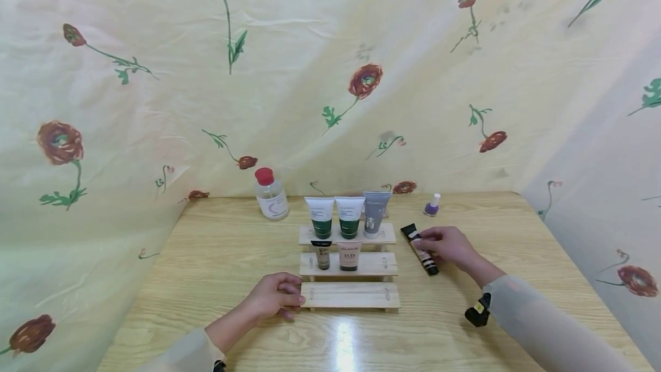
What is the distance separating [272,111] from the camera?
0.547 meters

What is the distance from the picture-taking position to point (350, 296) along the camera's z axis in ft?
1.731

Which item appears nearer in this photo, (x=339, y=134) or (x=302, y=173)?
(x=339, y=134)

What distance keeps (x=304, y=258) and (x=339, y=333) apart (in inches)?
6.63

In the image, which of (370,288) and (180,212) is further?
(180,212)

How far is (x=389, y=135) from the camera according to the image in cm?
61.5

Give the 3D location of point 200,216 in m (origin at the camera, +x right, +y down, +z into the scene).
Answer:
(-0.384, 0.099, 0.746)

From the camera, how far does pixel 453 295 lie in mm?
557

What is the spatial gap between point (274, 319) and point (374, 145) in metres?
0.484

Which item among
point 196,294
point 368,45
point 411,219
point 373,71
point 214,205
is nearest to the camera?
point 368,45

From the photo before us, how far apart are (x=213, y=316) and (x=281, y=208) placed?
0.309m

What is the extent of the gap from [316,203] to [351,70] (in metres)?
0.288

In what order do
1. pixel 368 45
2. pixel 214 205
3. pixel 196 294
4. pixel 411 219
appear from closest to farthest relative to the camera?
pixel 368 45, pixel 196 294, pixel 411 219, pixel 214 205

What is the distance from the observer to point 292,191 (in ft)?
2.558

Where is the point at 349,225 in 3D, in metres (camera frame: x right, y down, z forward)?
(0.038, 0.088, 0.518)

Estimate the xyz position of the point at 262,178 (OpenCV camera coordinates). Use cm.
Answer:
(-16.2, -2.0, 60.8)

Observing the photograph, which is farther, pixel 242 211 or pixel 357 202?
pixel 242 211

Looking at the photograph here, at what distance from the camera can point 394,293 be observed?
529 millimetres

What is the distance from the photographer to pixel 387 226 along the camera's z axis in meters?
0.567

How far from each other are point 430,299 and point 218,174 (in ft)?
2.061

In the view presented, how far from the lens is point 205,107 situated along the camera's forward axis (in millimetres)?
534

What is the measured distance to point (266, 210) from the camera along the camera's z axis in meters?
0.696

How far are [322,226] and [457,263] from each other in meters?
0.294
